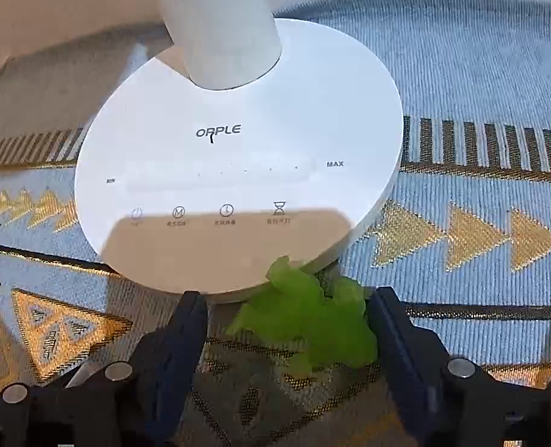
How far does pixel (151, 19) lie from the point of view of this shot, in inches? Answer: Around 8.8 inches
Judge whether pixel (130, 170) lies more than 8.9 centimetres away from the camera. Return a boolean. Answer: True
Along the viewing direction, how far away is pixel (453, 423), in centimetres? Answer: Around 6.3 centimetres
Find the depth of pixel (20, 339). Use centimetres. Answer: Around 14.8 centimetres
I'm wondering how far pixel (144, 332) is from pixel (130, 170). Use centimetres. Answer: Around 7.0 centimetres
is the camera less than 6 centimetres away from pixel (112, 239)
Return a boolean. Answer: False
